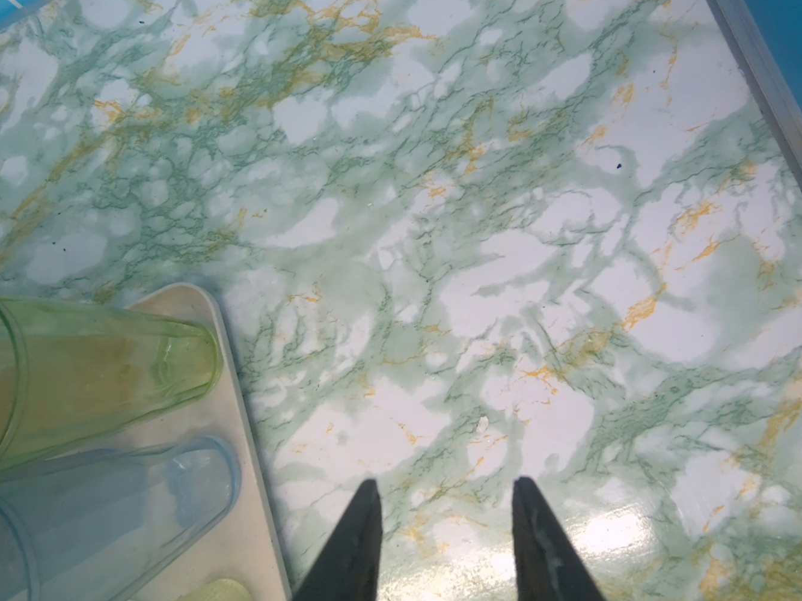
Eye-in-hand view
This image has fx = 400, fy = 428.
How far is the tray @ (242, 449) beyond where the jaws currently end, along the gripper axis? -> 0.150 m
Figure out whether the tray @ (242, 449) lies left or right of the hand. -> Left
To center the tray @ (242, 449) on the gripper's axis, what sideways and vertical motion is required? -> 0.145 m left, 0.156 m down
